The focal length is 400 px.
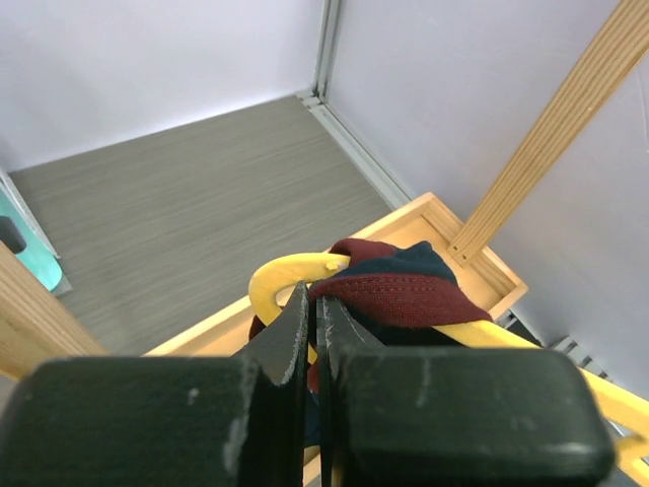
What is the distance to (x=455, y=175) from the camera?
28.00 inches

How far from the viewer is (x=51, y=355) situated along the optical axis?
0.15 metres

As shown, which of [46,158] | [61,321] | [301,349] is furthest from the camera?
[46,158]

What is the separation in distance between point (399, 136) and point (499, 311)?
1.276 ft

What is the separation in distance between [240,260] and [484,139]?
1.430ft

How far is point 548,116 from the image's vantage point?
0.46 meters

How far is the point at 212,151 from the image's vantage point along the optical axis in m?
0.77

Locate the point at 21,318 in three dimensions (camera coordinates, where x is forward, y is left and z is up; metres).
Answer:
(0.130, 0.101, -0.024)

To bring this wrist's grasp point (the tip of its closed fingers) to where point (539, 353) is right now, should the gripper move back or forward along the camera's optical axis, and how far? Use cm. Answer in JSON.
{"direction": "back", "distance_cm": 11.4}

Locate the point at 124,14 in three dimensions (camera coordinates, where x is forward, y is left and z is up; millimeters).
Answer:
(594, 304, 348)

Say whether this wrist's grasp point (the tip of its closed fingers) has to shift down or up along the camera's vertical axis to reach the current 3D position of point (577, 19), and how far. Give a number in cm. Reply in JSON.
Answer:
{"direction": "up", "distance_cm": 27.6}

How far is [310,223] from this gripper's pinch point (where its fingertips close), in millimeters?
563

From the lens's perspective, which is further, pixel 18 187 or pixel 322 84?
pixel 322 84

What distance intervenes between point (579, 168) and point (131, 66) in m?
0.70

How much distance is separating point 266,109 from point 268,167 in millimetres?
173

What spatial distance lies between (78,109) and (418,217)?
0.62 m

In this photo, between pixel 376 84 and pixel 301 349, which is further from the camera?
pixel 376 84

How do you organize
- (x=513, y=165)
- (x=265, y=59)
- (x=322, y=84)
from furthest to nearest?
(x=322, y=84), (x=265, y=59), (x=513, y=165)

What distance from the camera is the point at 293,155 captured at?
2.607 feet

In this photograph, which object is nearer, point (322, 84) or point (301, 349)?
point (301, 349)

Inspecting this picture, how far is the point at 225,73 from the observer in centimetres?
77.2

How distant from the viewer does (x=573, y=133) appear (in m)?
0.45

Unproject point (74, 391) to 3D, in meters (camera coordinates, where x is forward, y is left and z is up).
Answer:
(0.032, 0.020, -0.012)

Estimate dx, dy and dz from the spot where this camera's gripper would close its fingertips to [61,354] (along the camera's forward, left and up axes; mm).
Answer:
(7, 101, -25)

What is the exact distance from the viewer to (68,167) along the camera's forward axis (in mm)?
698

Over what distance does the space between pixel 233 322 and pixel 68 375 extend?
54.9cm

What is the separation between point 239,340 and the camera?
570mm
